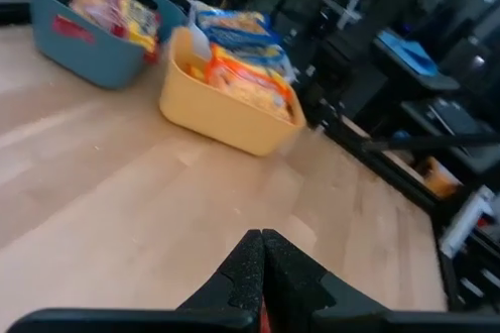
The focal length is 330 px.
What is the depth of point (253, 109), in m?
0.434
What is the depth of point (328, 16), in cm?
110.4
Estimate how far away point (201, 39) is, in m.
0.503
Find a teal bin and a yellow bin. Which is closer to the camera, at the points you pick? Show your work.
Teal bin: at (101, 57), depth: about 38.7 cm
Yellow bin: at (198, 106), depth: about 43.1 cm
Compare the depths: 38.7 < 43.1
Answer: teal bin
